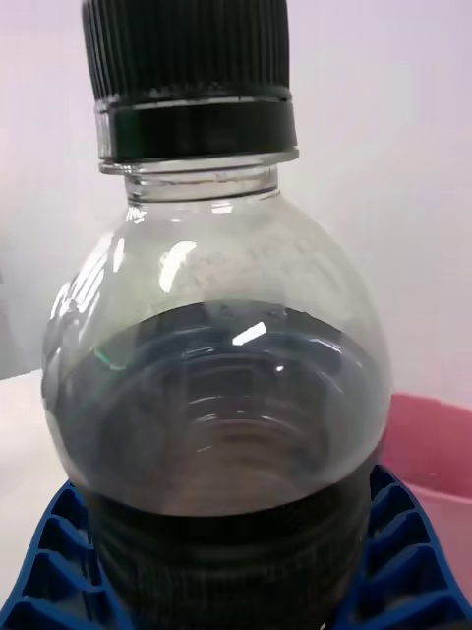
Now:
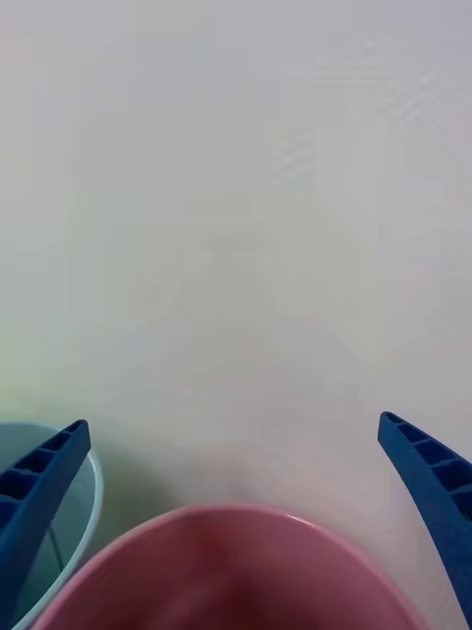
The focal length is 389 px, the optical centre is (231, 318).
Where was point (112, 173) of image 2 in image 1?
[343, 239]
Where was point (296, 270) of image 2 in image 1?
[442, 292]
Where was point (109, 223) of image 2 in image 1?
[337, 263]
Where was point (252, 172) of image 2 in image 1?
[422, 243]
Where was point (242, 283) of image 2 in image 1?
[410, 298]
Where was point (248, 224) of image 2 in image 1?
[417, 268]
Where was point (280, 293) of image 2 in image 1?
[432, 304]
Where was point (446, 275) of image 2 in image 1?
out of view
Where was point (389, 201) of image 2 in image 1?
out of view
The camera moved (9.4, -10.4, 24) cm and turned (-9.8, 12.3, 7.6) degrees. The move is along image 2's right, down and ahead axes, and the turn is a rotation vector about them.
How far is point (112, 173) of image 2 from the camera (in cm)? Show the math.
In image 1: (343, 239)
Lens distortion: small
With the camera's turn undone = (343, 239) rotated by (9.8, -12.3, -7.6) degrees = (244, 162)
Disparity in x = 244 − 112 = 132 px
Pixels from centre = 244 − 231 = 13 px
Depth = (focal length × move right − pixels from centre × move ahead) ÷ disparity = (389 × 9.4 − 13 × 24) ÷ 132 = (3656.6 − 312) ÷ 132 = 3344.6 ÷ 132 = 25.3 cm
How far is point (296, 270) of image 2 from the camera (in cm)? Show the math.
In image 1: (442, 292)
Lens distortion: small
With the camera's turn undone = (442, 292) rotated by (9.8, -12.3, -7.6) degrees = (339, 208)
Disparity in y = 208 − 270 = -62 px
Pixels from centre = 208 − 318 = -110 px
Depth = (focal length × move down − pixels from centre × move ahead) ÷ disparity = (389 × (-10.4) − (-110) × 24) ÷ (-62) = (-4045.6 − (-2640)) ÷ (-62) = -1405.6 ÷ (-62) = 22.7 cm
